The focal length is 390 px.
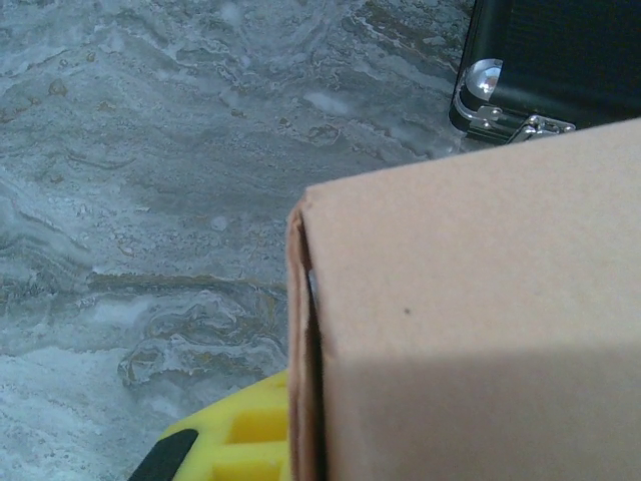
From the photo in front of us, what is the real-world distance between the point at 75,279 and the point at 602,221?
0.924 ft

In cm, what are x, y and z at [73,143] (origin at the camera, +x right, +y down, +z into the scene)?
(-17.9, -6.9, 27.7)

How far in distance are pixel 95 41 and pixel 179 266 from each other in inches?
7.71

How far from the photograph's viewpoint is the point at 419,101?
281mm

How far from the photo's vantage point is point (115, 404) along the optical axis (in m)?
0.231

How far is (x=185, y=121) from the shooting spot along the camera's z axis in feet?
0.919

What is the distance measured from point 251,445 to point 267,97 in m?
0.264

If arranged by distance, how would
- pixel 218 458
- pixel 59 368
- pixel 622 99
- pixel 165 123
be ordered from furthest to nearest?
pixel 165 123
pixel 59 368
pixel 622 99
pixel 218 458

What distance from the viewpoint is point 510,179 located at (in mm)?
62

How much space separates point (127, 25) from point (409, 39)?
21.9cm

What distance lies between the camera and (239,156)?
0.272m

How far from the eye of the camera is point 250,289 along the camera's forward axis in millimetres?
247

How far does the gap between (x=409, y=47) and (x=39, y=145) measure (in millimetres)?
278

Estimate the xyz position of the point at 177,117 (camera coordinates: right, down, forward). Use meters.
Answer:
(-0.106, -0.089, 0.281)

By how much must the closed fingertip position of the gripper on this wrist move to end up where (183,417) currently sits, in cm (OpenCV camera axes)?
(-8.4, 6.8, 13.5)

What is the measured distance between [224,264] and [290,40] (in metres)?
0.177

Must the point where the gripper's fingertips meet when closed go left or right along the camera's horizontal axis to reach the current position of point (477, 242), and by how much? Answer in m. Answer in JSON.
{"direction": "right", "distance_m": 0.021}

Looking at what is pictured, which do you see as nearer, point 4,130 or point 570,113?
point 570,113

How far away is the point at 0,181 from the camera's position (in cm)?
27.0

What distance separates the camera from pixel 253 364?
0.772 feet

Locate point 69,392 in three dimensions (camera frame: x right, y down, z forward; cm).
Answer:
(-15.3, 9.1, 23.3)

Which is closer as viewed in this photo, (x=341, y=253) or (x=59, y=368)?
(x=341, y=253)

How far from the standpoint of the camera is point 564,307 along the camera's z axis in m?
0.051

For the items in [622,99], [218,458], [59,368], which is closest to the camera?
[218,458]

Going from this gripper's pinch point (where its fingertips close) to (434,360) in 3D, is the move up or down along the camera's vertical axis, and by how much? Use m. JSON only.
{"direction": "up", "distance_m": 0.020}

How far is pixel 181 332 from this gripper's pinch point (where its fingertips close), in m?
0.174
